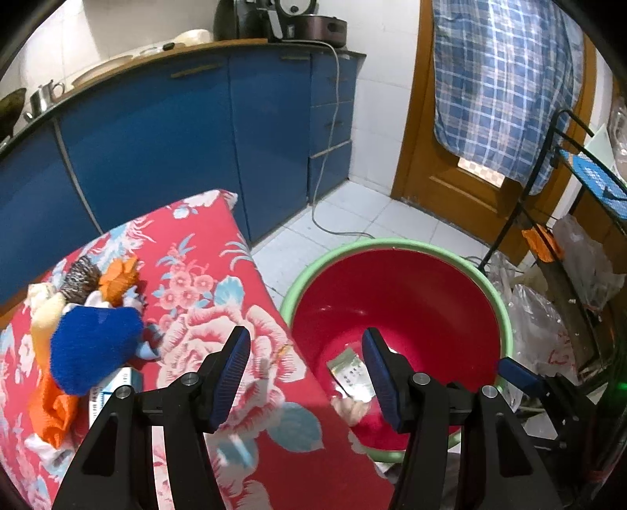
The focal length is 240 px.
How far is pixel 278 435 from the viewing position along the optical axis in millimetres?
131

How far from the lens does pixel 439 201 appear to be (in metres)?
1.129

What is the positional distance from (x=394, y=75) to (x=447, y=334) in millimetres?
1163

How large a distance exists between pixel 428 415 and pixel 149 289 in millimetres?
248

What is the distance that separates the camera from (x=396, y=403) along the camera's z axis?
0.068 m

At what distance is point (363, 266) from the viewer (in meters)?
0.300

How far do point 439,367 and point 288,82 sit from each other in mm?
915

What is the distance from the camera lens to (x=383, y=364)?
0.087m

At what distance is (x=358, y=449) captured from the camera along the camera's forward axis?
125 millimetres

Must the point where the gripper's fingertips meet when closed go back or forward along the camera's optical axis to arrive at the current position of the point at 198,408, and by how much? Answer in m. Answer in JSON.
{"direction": "back", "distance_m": 0.067}

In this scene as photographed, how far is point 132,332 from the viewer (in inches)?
5.45

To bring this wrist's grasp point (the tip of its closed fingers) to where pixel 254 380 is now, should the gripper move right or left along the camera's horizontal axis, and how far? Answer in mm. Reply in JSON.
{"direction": "left", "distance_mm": 38}

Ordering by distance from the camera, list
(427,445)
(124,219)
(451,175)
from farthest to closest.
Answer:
(451,175) > (124,219) > (427,445)

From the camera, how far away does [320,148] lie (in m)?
1.026

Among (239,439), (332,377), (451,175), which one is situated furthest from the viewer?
(451,175)

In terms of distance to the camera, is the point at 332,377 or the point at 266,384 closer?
the point at 266,384

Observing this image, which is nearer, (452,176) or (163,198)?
(163,198)

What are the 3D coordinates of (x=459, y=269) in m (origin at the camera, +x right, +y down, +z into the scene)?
(0.183, 0.002, 0.253)

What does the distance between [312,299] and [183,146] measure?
0.546 m

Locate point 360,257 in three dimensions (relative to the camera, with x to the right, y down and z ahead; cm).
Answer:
(6.2, -1.3, 28.6)

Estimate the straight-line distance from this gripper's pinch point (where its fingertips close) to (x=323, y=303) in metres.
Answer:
0.179

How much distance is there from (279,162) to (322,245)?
396 millimetres

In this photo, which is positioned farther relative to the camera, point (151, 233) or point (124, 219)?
point (124, 219)

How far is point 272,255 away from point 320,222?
0.301 metres

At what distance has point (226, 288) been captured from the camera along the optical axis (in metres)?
0.209

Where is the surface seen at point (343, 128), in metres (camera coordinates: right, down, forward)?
(0.179, -0.713, 1.085)

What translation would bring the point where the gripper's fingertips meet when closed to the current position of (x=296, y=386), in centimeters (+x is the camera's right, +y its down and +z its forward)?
(-0.8, 4.8, 2.4)
